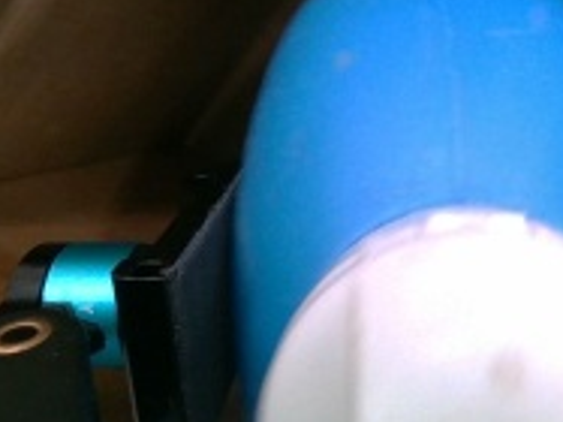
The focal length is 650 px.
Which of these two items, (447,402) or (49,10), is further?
(49,10)

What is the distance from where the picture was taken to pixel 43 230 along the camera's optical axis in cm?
13.2

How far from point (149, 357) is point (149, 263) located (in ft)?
0.035

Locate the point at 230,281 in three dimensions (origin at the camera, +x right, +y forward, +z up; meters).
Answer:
(-0.006, 0.090, -0.009)

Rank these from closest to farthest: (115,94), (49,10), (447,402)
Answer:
1. (447,402)
2. (49,10)
3. (115,94)

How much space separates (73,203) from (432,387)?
0.368 ft

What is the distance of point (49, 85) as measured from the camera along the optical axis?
0.402ft

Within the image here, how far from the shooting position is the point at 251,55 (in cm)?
23.2

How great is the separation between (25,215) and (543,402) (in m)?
0.107

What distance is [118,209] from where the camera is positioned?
0.533 feet

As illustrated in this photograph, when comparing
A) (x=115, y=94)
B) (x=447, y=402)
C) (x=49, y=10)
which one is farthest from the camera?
(x=115, y=94)

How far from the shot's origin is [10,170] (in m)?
0.133

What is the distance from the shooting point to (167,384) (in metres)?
0.079

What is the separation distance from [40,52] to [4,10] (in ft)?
0.057

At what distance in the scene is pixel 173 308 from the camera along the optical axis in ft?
0.252

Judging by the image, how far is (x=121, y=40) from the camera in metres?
0.137

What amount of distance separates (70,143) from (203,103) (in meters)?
0.085

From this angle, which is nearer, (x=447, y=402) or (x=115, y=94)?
(x=447, y=402)

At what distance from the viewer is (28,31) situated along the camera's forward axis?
0.104 meters

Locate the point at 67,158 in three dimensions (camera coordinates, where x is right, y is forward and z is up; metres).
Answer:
(-0.047, 0.156, 0.012)

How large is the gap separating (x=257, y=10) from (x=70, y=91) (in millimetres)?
96

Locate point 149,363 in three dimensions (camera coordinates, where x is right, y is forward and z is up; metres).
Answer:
(-0.015, 0.079, -0.017)
